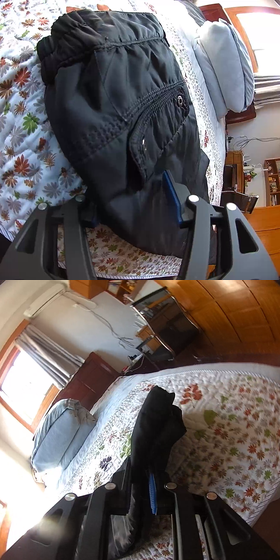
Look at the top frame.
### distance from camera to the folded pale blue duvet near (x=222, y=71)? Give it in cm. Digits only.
65.5

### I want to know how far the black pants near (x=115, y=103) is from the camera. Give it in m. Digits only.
0.061

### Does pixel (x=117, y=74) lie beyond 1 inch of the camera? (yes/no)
yes

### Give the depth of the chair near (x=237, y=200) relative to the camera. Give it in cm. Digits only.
111.3

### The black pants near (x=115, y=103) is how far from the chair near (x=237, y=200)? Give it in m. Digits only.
1.728

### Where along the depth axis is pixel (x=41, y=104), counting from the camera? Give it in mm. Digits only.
69

